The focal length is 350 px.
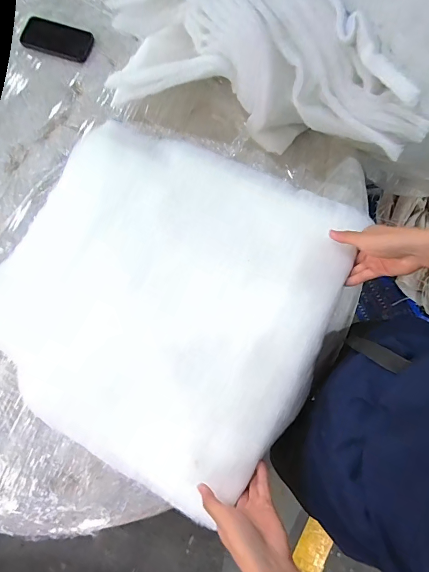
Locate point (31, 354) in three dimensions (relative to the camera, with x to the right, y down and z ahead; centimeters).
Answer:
(-27.0, 10.2, 51.2)

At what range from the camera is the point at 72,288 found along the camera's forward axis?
21.34 inches

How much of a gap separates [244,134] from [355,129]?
22.8cm

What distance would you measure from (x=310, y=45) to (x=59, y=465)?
77.0cm

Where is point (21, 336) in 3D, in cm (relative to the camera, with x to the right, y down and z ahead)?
(-28.8, 7.5, 51.5)

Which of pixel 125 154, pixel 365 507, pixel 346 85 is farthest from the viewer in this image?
pixel 125 154

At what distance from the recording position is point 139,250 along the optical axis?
560 mm

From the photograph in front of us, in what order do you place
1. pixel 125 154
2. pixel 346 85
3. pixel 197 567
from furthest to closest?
pixel 197 567
pixel 125 154
pixel 346 85

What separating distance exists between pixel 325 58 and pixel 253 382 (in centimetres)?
49.2

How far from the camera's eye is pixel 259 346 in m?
0.547

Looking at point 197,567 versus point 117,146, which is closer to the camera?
point 117,146

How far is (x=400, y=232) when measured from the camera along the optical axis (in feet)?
1.557

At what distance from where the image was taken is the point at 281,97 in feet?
1.876

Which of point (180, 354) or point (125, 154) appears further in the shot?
point (125, 154)

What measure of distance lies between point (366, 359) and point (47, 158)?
0.688 m

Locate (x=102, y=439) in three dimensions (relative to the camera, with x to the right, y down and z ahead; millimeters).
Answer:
(-165, 227, 512)

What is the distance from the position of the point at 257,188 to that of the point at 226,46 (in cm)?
21.5

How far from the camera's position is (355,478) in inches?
15.58

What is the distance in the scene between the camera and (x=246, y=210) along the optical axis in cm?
59.7

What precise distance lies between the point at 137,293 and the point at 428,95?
528mm

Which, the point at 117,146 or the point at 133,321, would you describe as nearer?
the point at 133,321

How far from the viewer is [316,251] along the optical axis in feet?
1.889

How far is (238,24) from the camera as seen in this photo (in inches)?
19.93
